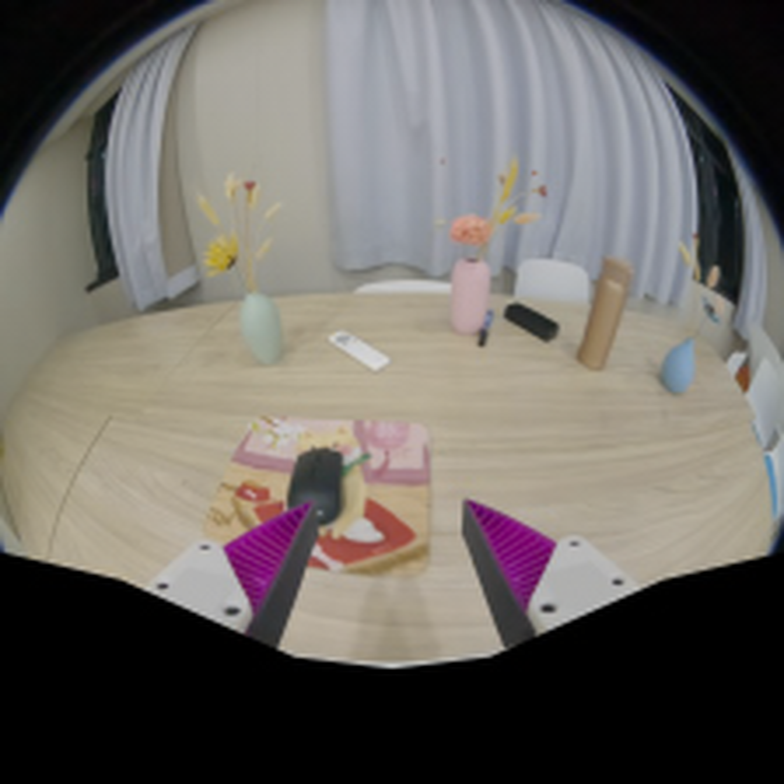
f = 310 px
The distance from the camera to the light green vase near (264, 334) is 474 mm.
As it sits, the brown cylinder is 202 mm tall.
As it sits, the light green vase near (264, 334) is 130 mm tall.
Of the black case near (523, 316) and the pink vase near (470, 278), the pink vase is taller.
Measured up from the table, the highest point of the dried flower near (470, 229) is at 230 mm.
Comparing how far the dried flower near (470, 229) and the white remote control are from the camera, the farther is the white remote control.
